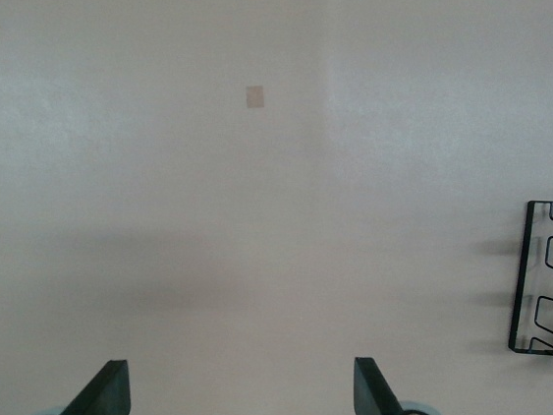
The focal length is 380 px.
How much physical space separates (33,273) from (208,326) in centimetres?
27.6

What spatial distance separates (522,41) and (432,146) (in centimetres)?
18.0

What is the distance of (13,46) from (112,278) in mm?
356

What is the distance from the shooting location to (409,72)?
53.4cm

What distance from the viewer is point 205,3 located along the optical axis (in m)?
0.526

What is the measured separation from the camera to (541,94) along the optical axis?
1.762ft

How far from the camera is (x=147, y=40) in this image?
0.530 metres

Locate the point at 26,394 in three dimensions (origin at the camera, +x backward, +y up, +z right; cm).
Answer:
(-57.5, -29.5, -39.5)

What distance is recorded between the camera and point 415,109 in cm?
53.8

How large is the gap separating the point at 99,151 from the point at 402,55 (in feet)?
1.463

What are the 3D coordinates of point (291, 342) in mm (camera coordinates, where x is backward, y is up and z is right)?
(-568, -204, 22)

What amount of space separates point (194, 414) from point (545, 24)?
0.754m

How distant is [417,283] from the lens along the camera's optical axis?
56.0 centimetres

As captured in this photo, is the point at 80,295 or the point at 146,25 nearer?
the point at 146,25

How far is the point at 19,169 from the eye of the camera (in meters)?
0.545

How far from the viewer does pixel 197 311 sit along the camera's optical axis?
56.4 cm

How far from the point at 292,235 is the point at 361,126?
18.3cm

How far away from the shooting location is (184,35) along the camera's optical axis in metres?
0.529

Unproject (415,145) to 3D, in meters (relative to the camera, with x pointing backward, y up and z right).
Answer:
(-0.543, 0.087, 0.196)
